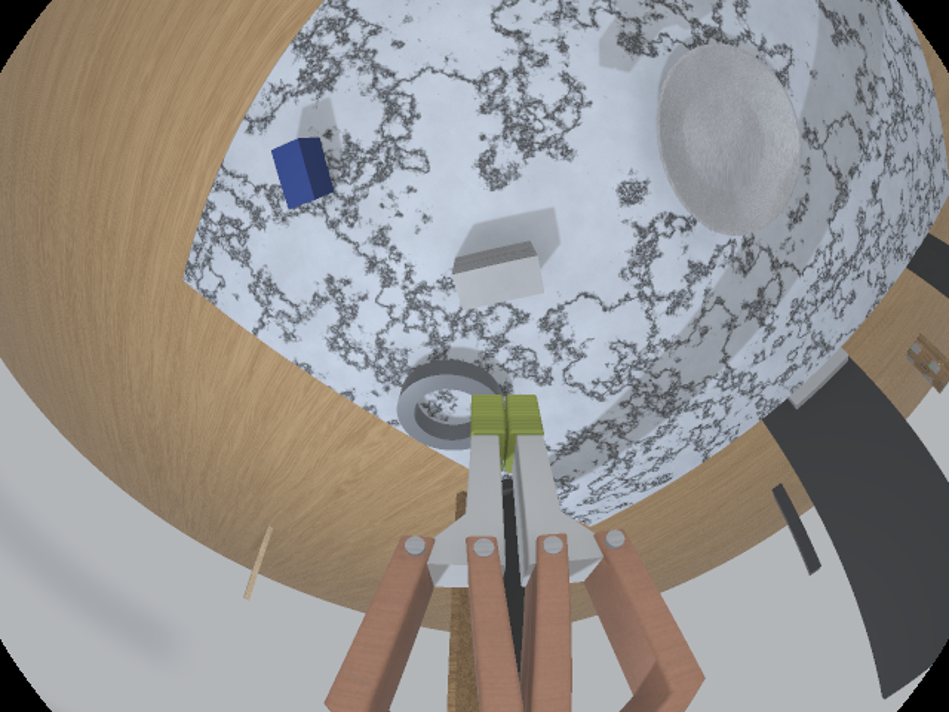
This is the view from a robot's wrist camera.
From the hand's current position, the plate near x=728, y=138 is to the right.
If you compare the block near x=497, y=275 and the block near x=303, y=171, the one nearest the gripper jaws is the block near x=497, y=275.
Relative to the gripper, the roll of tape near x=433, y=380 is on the left.
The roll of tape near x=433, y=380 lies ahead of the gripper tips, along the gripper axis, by 6.8 in.
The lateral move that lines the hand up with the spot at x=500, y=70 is 0.3 in to the right.
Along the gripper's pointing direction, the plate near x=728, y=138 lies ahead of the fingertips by 7.3 in.
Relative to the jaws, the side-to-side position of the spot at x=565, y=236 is 2.6 in to the right.
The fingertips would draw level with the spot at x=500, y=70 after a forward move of 7.5 in.
